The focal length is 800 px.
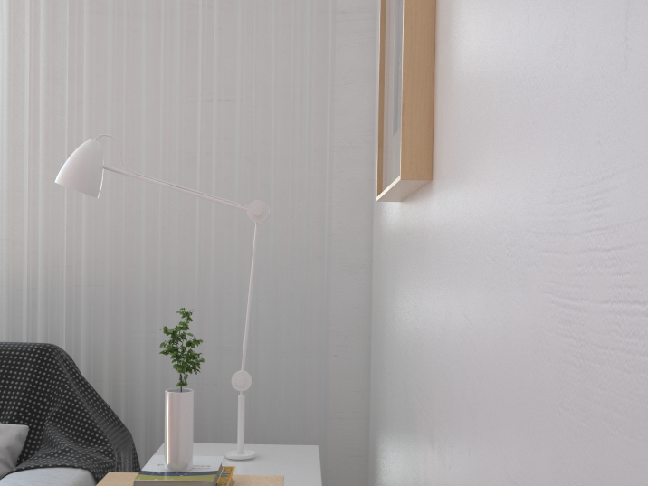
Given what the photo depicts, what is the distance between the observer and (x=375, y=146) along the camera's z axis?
237cm

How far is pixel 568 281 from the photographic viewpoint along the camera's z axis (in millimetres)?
607

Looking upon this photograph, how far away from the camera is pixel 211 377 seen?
7.54 feet

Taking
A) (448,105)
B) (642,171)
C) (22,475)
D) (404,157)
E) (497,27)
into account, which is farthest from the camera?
(22,475)

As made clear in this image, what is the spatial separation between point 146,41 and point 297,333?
95 centimetres

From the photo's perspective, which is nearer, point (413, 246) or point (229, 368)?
point (413, 246)

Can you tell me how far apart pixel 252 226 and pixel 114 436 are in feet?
2.27

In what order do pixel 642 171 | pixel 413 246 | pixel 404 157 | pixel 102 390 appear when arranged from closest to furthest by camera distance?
pixel 642 171
pixel 404 157
pixel 413 246
pixel 102 390

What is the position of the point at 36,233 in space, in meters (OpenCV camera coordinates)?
(-0.82, -0.03, 2.28)

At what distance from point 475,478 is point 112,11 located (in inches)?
73.7

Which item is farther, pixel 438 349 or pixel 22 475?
pixel 22 475

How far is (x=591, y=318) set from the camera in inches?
21.9

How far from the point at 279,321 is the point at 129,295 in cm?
44

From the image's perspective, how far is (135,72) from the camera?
2297 mm

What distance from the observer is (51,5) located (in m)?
2.30

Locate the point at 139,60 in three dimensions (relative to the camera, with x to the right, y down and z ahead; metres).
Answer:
(-0.53, -0.52, 2.31)

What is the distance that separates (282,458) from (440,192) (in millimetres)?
937

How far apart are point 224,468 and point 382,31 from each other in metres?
0.95

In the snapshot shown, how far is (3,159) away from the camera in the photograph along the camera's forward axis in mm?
2292

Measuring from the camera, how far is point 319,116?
2306 mm

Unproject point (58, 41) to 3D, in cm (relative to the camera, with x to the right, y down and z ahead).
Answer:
(-76, -57, 229)

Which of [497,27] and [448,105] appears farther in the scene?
[448,105]

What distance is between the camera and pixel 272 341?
7.60ft
